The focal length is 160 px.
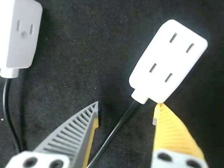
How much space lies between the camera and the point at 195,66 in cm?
11.9

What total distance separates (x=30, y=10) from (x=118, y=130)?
11.1cm

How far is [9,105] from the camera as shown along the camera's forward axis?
0.137 metres

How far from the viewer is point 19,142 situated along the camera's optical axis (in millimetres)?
142

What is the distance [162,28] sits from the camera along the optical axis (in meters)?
0.100

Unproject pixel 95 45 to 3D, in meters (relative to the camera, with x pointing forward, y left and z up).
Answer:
(0.123, 0.010, 0.028)

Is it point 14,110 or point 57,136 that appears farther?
point 14,110

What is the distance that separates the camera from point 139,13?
0.117m

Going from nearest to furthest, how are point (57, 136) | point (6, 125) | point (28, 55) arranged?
1. point (57, 136)
2. point (28, 55)
3. point (6, 125)

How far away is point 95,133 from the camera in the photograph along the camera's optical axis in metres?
0.135

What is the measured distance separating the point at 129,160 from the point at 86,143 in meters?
0.059

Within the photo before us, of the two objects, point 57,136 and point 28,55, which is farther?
point 28,55

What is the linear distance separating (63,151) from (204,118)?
10.8cm

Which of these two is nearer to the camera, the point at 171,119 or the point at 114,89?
the point at 171,119

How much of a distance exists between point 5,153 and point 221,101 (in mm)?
190

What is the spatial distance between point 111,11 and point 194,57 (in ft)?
0.214

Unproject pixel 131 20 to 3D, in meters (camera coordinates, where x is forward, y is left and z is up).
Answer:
(0.118, -0.017, 0.045)

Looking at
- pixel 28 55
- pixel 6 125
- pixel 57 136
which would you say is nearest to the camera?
pixel 57 136

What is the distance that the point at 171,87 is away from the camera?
10.5 centimetres

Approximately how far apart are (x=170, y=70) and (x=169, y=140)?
0.140 feet

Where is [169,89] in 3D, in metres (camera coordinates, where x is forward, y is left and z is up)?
(0.105, -0.041, -0.005)

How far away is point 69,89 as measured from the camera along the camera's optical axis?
0.130 metres

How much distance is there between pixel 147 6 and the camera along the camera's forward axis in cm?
11.5
